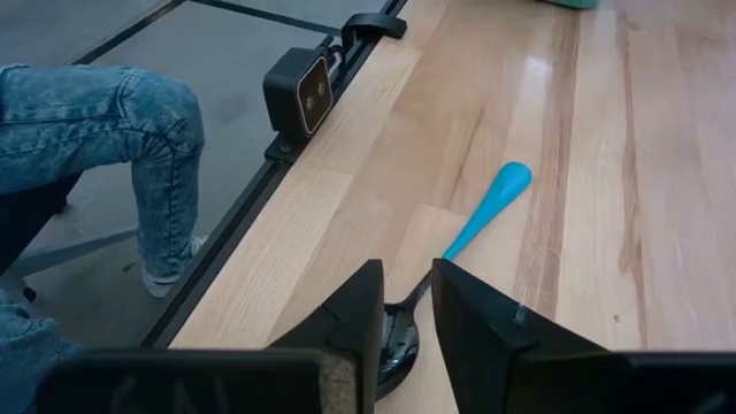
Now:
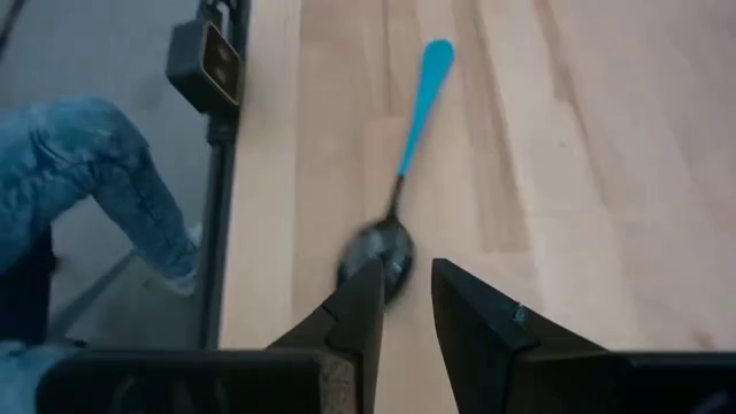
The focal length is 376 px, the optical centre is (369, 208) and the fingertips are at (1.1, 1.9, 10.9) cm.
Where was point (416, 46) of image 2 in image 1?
[496, 160]
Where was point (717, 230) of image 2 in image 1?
out of view
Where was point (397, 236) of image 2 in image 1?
[410, 330]
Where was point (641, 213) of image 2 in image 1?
out of view
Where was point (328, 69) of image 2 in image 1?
[405, 144]
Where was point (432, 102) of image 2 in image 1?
[493, 216]
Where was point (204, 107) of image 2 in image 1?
[278, 125]
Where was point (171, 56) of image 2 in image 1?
[276, 67]
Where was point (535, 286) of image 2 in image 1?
out of view
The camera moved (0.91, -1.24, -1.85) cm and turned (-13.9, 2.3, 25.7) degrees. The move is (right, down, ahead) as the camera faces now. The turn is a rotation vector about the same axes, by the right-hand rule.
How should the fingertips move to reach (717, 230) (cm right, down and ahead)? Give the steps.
Same point in image 1: out of view, so can't triangulate
Depth ≈ 19.7 cm
Right of the camera ≈ 18.5 cm
Down from the camera ≈ 1.2 cm
From the fingertips = (right, down, depth) − fingertips = (18.5, 1.2, 19.7) − (1.1, 1.9, 10.9) = (17.4, -0.7, 8.8) cm
Is that point where the fingertips would close? no
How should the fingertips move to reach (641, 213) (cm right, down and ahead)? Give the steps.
Same point in image 1: out of view, so can't triangulate
Depth ≈ 20.6 cm
Right of the camera ≈ 15.1 cm
Down from the camera ≈ 0.3 cm
From the fingertips = (right, down, depth) − fingertips = (15.1, 0.3, 20.6) − (1.1, 1.9, 10.9) = (14.0, -1.6, 9.7) cm
Is that point where the fingertips would close? no
